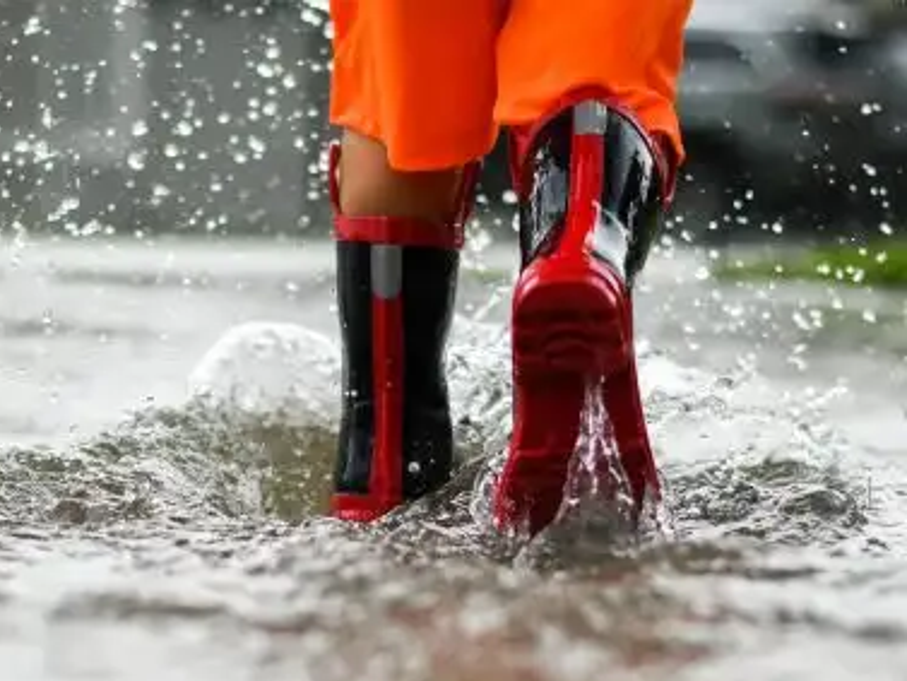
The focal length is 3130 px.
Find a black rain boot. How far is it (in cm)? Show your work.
Location: (393, 354)
Edge pixels: (335, 147), (383, 513)
Apparent span = √((383 - 335)² + (513 - 147)²) = 369 px
Real span ≈ 22.0 cm
Depth = focal length × real span / apparent span = 3130 × 22.0 / 369 = 186.6 cm
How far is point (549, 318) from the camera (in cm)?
156.3
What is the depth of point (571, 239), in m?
1.617
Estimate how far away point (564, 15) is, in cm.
167.1
